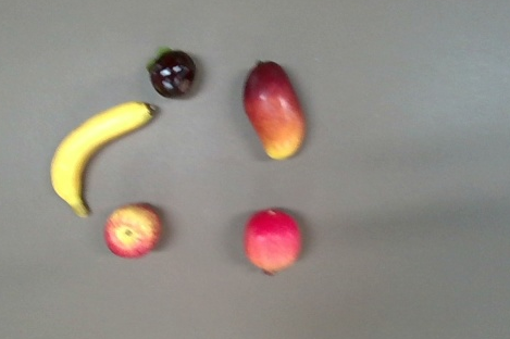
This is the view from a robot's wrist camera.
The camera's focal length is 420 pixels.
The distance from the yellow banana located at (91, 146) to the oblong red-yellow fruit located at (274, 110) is 249 millimetres.
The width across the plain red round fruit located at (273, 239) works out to 75 millimetres.
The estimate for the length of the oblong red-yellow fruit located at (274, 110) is 117 millimetres.
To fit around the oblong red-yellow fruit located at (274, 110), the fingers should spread 66 millimetres.
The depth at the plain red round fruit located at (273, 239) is 531 millimetres.
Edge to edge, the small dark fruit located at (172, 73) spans 61 millimetres.
